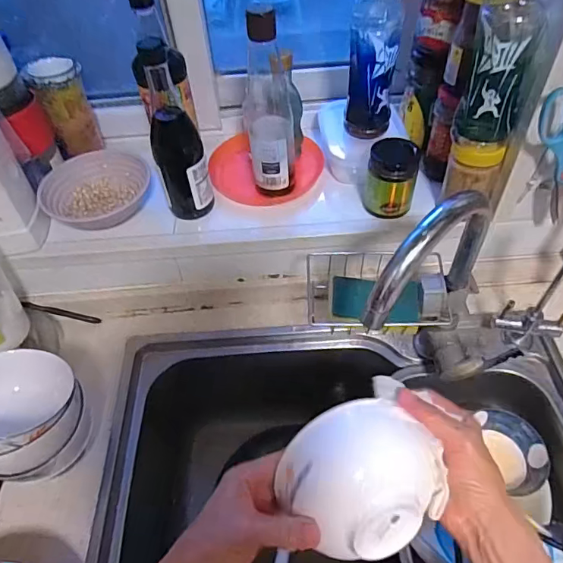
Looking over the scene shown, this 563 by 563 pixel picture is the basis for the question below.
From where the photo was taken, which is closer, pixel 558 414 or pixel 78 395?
pixel 78 395

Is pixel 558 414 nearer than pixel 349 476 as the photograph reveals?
No

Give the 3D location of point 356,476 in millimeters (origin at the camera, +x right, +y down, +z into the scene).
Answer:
(55, 145, 349)

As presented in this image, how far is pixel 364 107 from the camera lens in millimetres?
667

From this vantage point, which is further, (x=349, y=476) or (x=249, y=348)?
(x=249, y=348)

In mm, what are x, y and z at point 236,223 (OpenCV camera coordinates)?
(-70, -90, 727)

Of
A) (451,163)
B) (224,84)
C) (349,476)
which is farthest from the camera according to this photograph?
(224,84)

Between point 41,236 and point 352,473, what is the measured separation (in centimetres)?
53.6

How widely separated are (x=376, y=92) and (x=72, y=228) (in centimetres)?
47.1

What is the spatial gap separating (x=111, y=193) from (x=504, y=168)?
0.565 meters

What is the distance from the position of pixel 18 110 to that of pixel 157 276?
28.9cm

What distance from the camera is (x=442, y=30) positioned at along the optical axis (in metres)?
0.611

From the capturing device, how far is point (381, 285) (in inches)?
15.74

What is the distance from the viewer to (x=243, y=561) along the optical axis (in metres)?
0.353

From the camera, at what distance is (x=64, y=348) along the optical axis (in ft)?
2.262

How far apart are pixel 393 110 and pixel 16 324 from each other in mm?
644

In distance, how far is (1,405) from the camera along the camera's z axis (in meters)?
0.508

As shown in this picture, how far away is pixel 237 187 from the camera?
2.594 feet

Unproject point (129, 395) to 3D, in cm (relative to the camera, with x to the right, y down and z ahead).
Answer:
(-21.2, 15.9, 65.3)

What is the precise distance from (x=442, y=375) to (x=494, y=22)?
1.336ft

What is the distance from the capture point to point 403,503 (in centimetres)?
34.8

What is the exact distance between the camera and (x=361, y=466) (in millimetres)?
352

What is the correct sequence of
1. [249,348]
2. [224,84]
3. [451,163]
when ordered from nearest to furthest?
[451,163], [249,348], [224,84]
